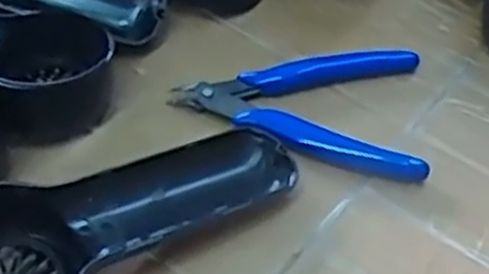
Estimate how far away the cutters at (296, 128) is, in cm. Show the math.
Edge pixels: (172, 91), (428, 174)
Real span ~ 13.2 cm
Apparent span = sqrt((428 - 172)**2 + (174 - 91)**2) = 269 px
Focal length ~ 780 px
Distance from the camera = focal length * real span / apparent span = 780 * 13.2 / 269 = 38.3 cm
